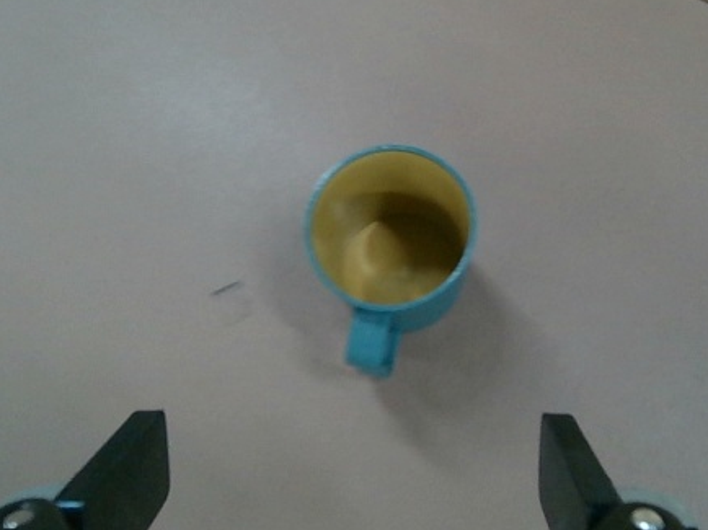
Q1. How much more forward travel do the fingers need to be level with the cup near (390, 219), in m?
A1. The cup near (390, 219) is 0.235 m ahead.

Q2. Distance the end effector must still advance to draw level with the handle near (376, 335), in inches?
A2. 5.2 in.

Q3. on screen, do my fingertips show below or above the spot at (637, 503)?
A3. In the photo, the fingertips are above the spot at (637, 503).

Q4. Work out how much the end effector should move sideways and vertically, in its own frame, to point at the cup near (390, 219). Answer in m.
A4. The gripper should go 0.008 m right and 0.037 m up.

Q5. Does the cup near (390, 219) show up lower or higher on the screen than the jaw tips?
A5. The cup near (390, 219) is higher in the picture.

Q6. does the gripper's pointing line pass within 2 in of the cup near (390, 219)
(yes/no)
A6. Yes

